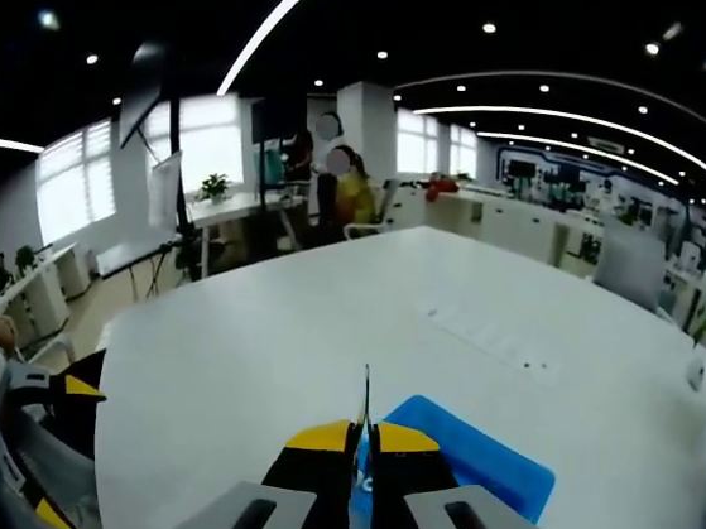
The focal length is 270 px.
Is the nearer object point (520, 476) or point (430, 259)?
point (520, 476)

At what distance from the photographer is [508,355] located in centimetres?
35.0

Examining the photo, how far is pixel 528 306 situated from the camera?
0.49 m

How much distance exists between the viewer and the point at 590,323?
404 mm

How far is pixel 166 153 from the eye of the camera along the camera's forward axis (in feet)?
10.37

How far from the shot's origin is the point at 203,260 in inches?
71.29

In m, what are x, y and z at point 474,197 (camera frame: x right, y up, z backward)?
(1.330, 0.770, -2.689)

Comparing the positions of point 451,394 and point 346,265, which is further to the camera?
point 346,265

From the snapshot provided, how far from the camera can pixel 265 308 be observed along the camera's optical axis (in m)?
0.50

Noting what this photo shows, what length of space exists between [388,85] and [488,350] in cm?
445.7

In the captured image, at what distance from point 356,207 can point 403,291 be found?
153.2 cm

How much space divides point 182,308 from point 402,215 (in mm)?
3100

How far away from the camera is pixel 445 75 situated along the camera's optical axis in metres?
3.12

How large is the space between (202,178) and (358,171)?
3.18 m

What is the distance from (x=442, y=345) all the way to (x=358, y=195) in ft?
5.65

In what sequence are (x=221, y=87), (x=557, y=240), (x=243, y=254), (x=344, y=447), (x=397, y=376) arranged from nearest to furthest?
(x=344, y=447)
(x=397, y=376)
(x=557, y=240)
(x=243, y=254)
(x=221, y=87)

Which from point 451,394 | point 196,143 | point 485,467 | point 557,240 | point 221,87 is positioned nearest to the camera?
point 485,467

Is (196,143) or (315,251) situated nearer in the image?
(315,251)

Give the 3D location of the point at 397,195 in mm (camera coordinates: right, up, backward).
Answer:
(560, 901, -3330)

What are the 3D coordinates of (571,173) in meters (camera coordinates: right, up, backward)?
(4.079, 1.873, -3.588)

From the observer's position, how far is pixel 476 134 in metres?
5.42

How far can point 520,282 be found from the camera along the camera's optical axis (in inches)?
23.76

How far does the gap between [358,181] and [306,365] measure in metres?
1.78
